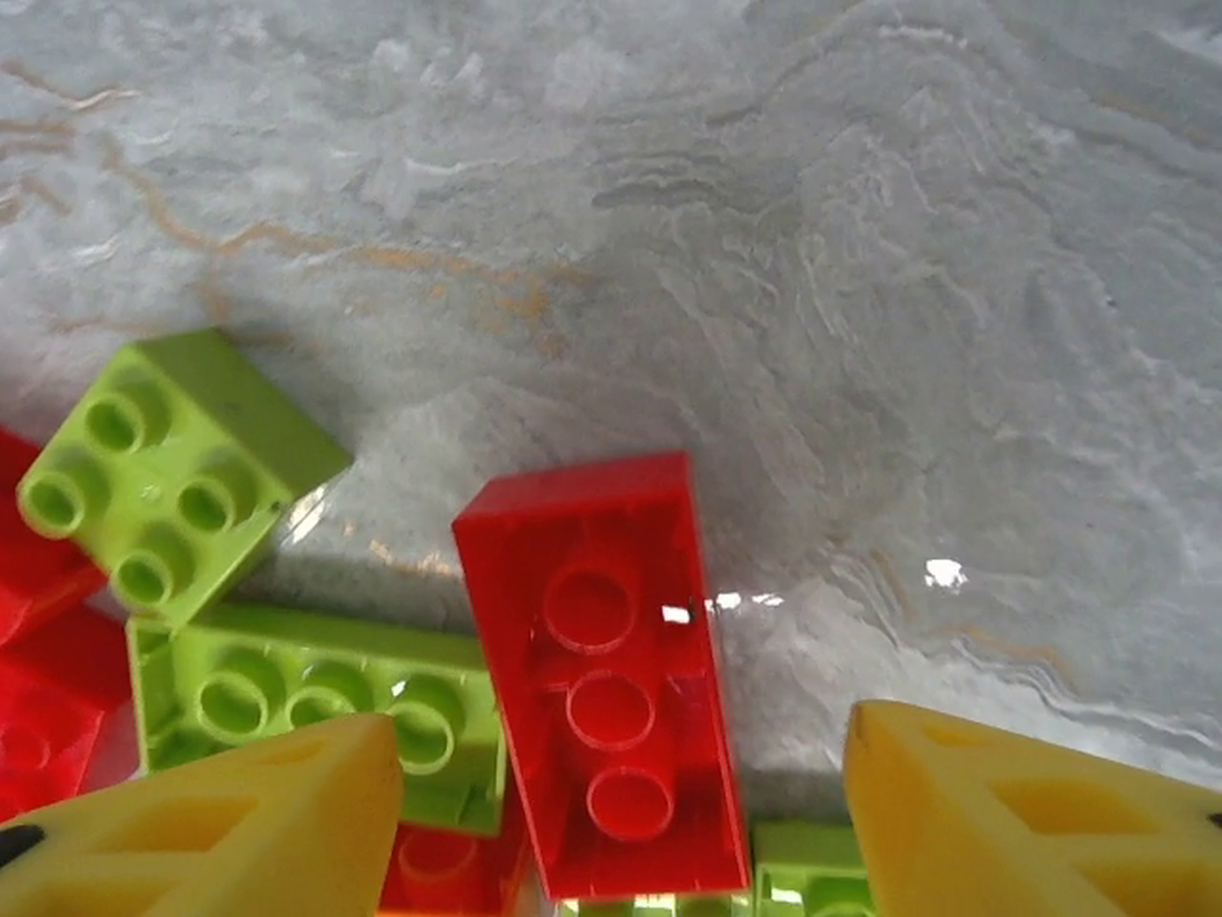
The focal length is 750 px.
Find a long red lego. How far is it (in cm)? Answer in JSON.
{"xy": [583, 572], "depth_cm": 10.2}
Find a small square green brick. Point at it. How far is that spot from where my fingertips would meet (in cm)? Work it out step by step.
Where the fingertips would meet: pixel (622, 741), depth ≈ 9.3 cm
Small square green brick: pixel (180, 459), depth ≈ 10.4 cm
Forward = object depth - fingertip depth = 10.4 - 9.3 = 1.1 cm
Right of the fingertips ≈ -6.2 cm
Down from the fingertips ≈ -3.5 cm
Total distance = √(forward² + right² + down²) = √(1.1² + (-6.2)² + (-3.5)²) = 7.2 cm
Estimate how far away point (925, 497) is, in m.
0.11
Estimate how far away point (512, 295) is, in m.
0.11
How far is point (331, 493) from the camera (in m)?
0.12
